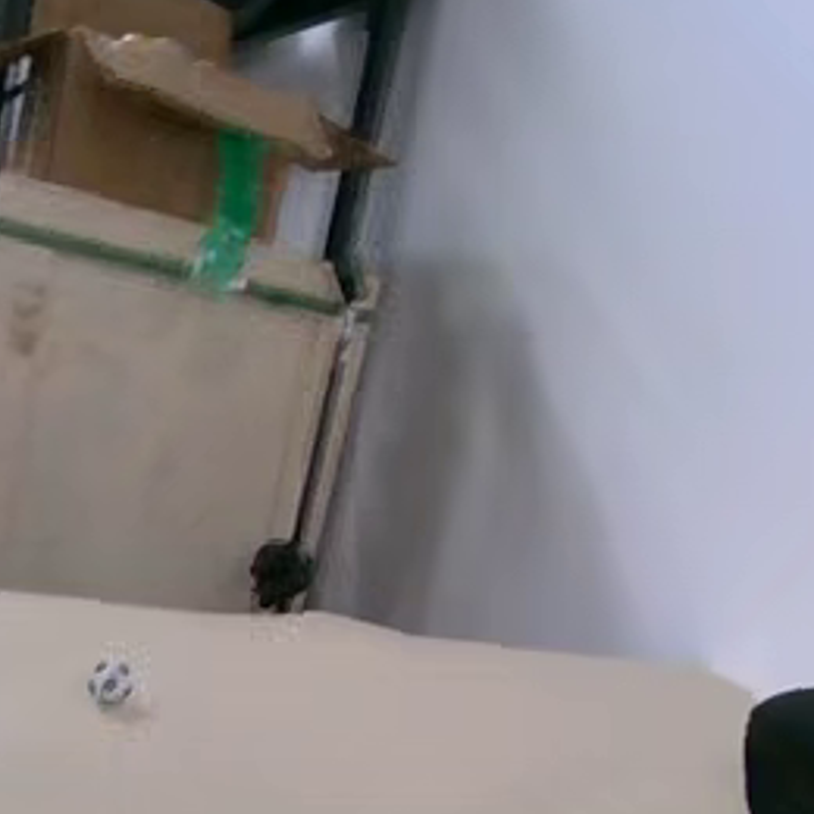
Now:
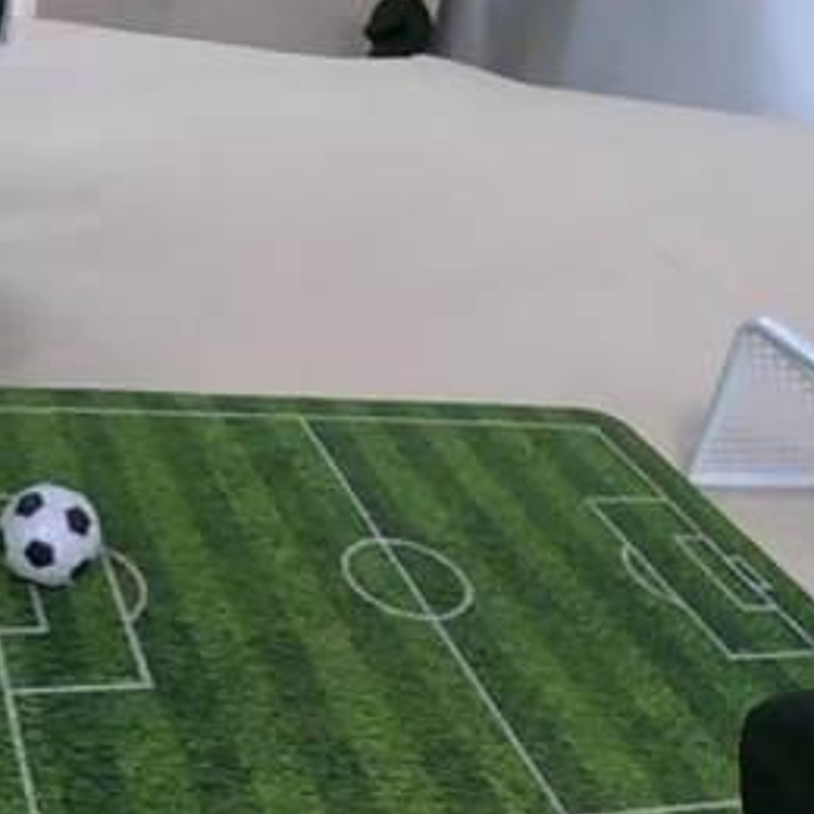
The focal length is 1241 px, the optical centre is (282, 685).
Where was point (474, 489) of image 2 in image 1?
out of view
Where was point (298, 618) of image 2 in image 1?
out of view
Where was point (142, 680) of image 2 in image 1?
out of view
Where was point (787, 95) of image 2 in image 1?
[645, 633]
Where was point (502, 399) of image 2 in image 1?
out of view
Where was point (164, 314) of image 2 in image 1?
out of view
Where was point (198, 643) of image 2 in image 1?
out of view
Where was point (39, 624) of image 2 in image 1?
out of view
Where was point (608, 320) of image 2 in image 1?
out of view
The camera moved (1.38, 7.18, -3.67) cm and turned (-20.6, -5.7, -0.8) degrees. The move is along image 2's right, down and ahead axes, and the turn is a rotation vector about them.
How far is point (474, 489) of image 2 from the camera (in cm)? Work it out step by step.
Match in image 1: out of view, so can't triangulate
Depth by eye ≈ 35.6 cm
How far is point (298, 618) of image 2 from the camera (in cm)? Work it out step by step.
Match in image 1: out of view, so can't triangulate
Depth by eye ≈ 28.7 cm
